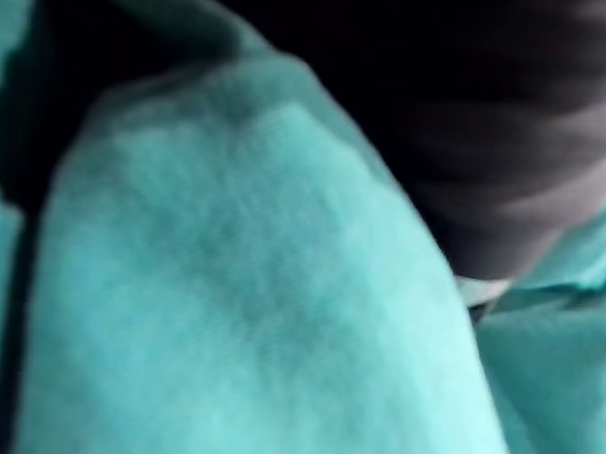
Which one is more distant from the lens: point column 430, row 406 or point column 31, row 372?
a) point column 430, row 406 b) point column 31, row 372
a
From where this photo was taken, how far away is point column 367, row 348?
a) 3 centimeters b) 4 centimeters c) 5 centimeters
c
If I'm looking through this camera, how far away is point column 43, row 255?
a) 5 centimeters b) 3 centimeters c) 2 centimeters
a
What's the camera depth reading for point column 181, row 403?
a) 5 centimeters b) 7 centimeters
a
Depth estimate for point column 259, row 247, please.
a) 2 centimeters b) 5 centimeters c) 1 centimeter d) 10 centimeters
b
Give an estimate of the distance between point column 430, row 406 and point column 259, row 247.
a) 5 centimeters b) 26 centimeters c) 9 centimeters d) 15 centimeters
a
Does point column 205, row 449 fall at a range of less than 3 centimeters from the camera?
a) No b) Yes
a
